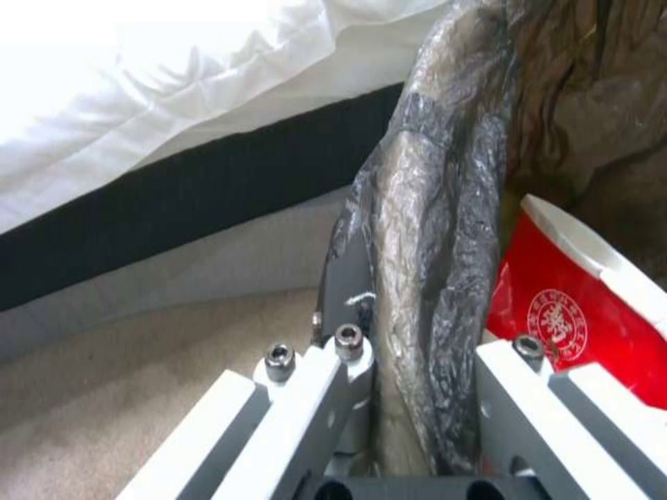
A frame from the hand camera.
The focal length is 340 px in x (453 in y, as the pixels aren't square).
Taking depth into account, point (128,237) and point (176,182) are 4.0 in apart.
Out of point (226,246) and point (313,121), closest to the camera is point (313,121).
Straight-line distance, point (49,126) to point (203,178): 7.1 in.
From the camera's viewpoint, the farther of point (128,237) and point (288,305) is point (288,305).
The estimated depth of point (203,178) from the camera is 19.3 in.
